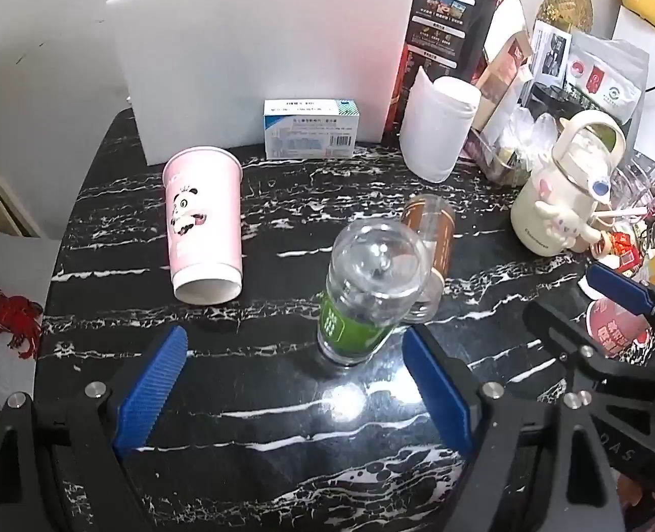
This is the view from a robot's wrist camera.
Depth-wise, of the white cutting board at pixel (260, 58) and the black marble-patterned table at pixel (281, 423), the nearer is the black marble-patterned table.
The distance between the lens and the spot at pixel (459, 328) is 0.299m.
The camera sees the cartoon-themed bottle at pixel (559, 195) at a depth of 0.280m.
